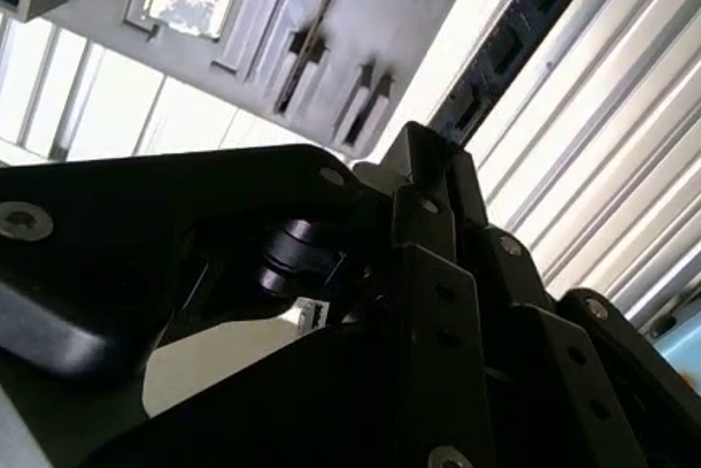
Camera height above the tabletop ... 0.299 m
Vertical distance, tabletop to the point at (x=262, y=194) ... 0.217 m
